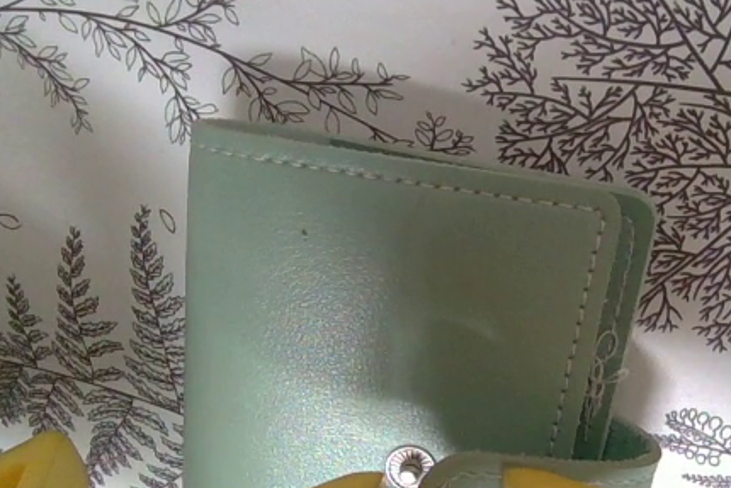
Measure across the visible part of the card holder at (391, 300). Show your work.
True size ≈ 7.5 cm
Opposite edges: (187, 386), (610, 392)
Size in the image = √((610 - 187)² + (392 - 386)²) = 423 px
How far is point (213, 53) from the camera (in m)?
0.12
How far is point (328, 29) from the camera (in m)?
0.12
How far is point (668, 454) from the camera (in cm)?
12.1
